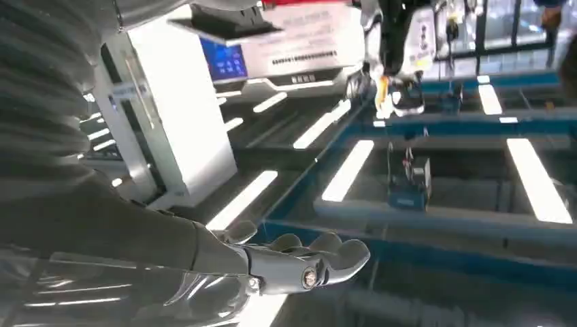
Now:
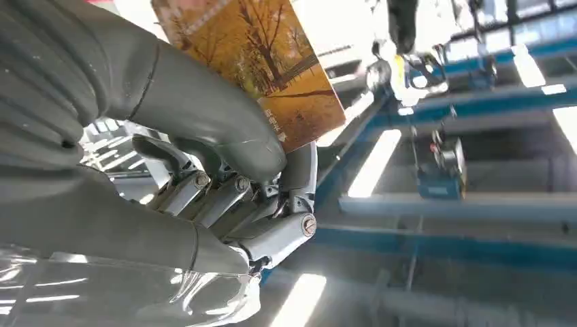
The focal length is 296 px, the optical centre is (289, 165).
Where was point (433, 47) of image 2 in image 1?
[415, 73]
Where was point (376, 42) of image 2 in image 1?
[367, 62]
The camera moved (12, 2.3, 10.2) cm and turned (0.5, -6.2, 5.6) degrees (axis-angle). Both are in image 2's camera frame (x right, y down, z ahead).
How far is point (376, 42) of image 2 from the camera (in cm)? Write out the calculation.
In image 1: (367, 62)
Lens distortion: small
With the camera's turn undone = (367, 62) rotated by (-0.5, 6.2, -5.6) degrees = (391, 53)
Parallax in x = 391 - 376 = 15 px
Pixels from centre = 391 - 289 = 102 px
Depth = (focal length * move right - pixels from centre * move ahead) / parallax = (296 * 12 - 102 * 10.2) / 15 = (3552 - 1040.4) / 15 = 2511.6 / 15 = 167.4 cm
